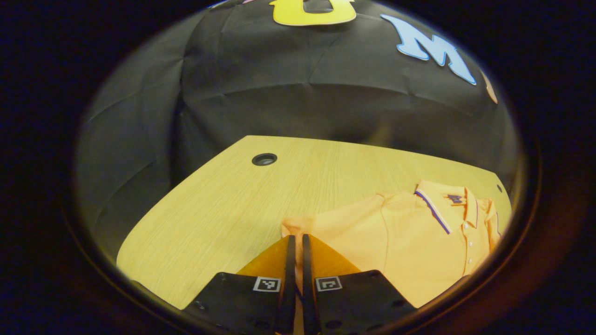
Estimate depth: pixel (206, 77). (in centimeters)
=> 43.1 cm or so.
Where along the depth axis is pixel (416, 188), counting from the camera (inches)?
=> Depth: 8.0 in.
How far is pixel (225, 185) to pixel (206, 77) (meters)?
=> Around 0.599 m.
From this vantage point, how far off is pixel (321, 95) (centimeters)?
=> The depth is 38.7 cm.
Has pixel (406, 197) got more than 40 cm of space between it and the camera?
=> no
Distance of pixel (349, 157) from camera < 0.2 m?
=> no
